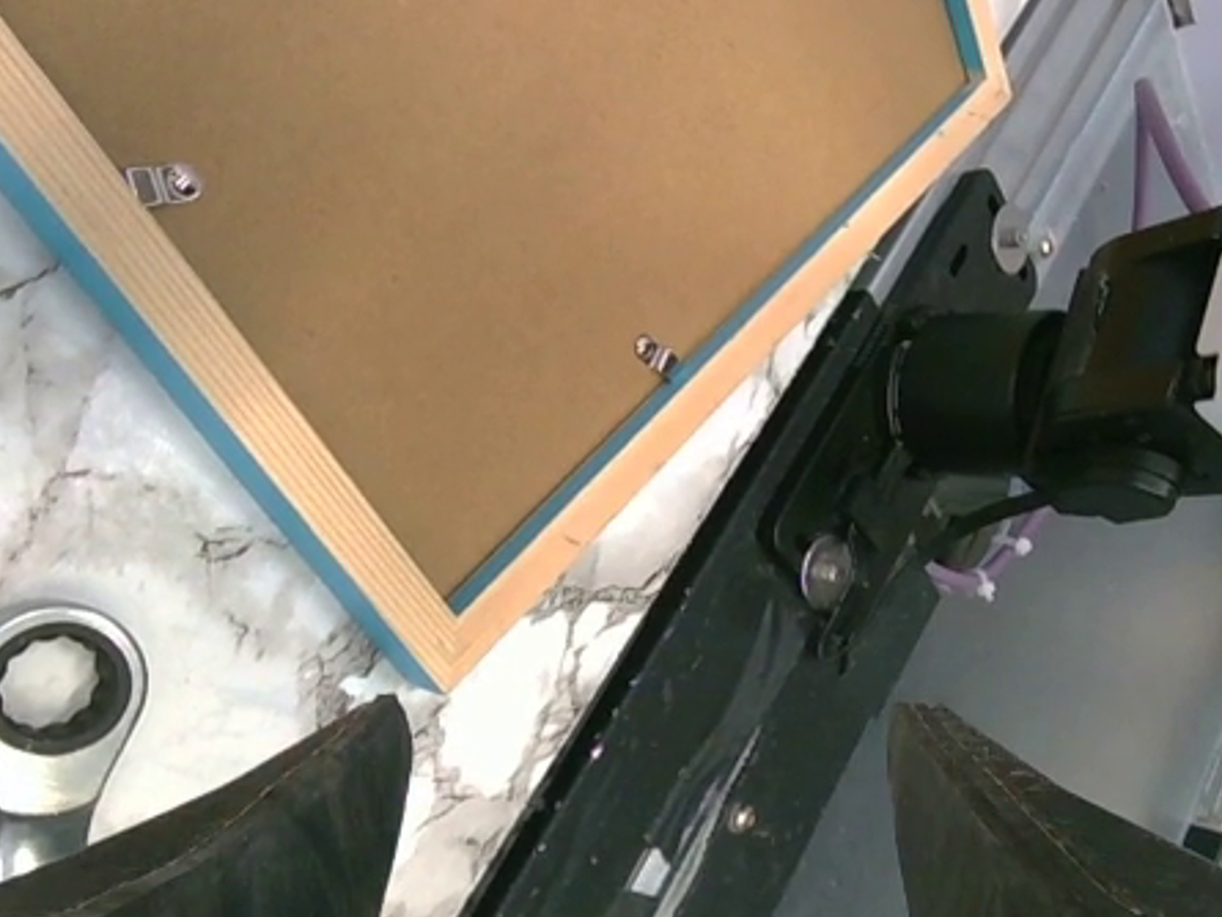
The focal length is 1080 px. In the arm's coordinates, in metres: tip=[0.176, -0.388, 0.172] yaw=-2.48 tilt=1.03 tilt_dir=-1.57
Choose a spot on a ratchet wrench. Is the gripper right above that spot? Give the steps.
Ratchet wrench: pixel (45, 775)
Spot straight below the gripper: (216, 618)
Error right in the image ≈ -0.041 m
Error up in the image ≈ -0.027 m
Image right, in the arm's axes = (cos(yaw), sin(yaw)) = (cos(-2.48), sin(-2.48)) = (-0.789, -0.614)
Image up, in the arm's axes = (-sin(yaw), cos(yaw)) = (0.614, -0.789)
Move = error right · image right + error up · image up = -0.041 · (-0.789, -0.614) + (-0.027) · (0.614, -0.789) = (0.016, 0.046) m
New position = tip + move = (0.176, -0.388) + (0.016, 0.046) = (0.192, -0.342) m
Distance to move = √(0.016² + 0.046²) = 0.049 m
Lined up (within 0.02 m)? 0.049 ≥ 0.02, so no
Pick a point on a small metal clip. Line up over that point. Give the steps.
Small metal clip: pixel (160, 185)
Spot straight below the gripper: (216, 618)
Error right in the image ≈ -0.012 m
Error up in the image ≈ 0.095 m
Image right, in the arm's axes = (cos(yaw), sin(yaw)) = (cos(-2.48), sin(-2.48)) = (-0.789, -0.614)
Image up, in the arm's axes = (-sin(yaw), cos(yaw)) = (0.614, -0.789)
Move = error right · image right + error up · image up = -0.012 · (-0.789, -0.614) + 0.095 · (0.614, -0.789) = (0.068, -0.068) m
New position = tip + move = (0.176, -0.388) + (0.068, -0.068) = (0.244, -0.456) m
Distance to move = √(0.068² + (-0.068)²) = 0.096 m
Lined up before moving (within 0.02 m)? 0.096 ≥ 0.02, so no
